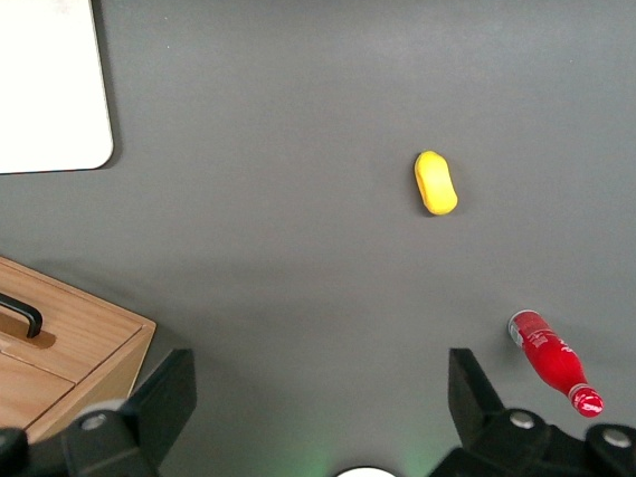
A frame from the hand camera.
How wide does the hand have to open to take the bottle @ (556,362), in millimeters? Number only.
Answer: 50
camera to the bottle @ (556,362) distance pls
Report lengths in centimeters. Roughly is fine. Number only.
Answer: 51
